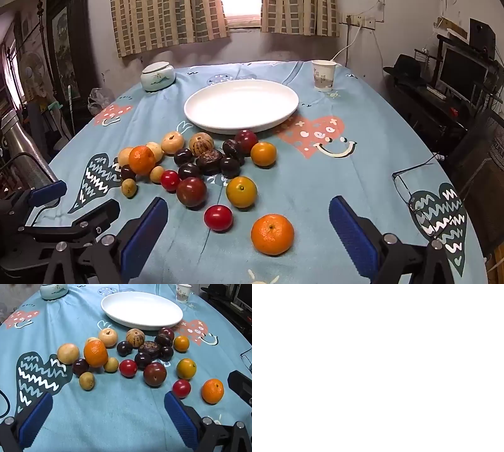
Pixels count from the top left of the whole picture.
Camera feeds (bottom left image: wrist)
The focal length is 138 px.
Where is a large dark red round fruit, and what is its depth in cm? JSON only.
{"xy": [155, 374], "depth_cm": 20.8}
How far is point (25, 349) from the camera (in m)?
0.294
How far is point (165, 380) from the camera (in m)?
0.232
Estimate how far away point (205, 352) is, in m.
0.281
